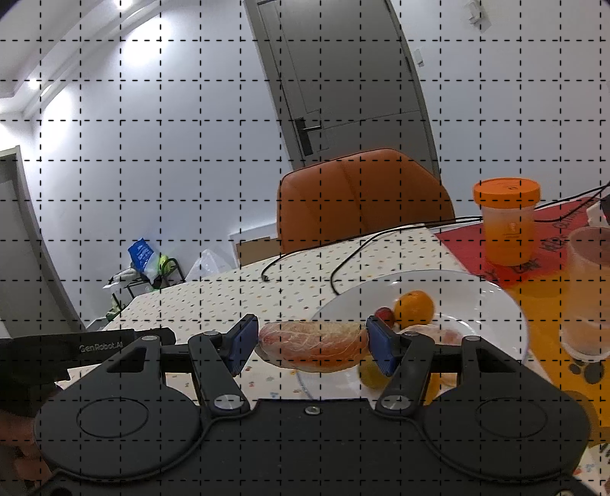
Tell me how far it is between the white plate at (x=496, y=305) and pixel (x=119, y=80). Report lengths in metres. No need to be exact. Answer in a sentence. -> The distance separating the white plate at (x=496, y=305) and pixel (x=119, y=80) is roughly 2.5 m.
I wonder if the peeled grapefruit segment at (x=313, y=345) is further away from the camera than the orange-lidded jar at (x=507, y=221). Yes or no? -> no
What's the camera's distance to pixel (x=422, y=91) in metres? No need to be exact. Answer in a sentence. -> From the look of it, pixel (x=422, y=91) is 1.5 m from the camera.
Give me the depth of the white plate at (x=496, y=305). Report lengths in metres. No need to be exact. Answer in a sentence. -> The z-distance from the camera to the white plate at (x=496, y=305) is 0.2 m.
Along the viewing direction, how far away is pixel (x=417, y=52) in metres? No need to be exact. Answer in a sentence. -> From the viewpoint of this photo, pixel (x=417, y=52) is 1.3 m away.
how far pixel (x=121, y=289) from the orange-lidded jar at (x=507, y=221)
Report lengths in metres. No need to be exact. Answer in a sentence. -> The 3D distance between pixel (x=121, y=289) and the orange-lidded jar at (x=507, y=221) comes to 2.5 m.
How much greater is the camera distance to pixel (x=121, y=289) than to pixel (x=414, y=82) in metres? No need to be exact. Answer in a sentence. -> With pixel (x=414, y=82) set to zero depth, pixel (x=121, y=289) sits at 0.5 m.
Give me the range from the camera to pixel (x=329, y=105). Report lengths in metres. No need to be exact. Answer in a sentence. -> Pixel (x=329, y=105) is at a depth of 1.5 m.
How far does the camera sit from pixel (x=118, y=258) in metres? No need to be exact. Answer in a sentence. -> The camera is separated from pixel (x=118, y=258) by 2.0 m.
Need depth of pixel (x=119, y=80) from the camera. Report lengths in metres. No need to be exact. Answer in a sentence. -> From where the picture was taken, pixel (x=119, y=80) is about 1.5 m away.
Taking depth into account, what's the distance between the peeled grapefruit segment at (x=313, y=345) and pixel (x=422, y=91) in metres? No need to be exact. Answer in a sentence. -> Taking depth into account, the peeled grapefruit segment at (x=313, y=345) and pixel (x=422, y=91) are 1.8 m apart.
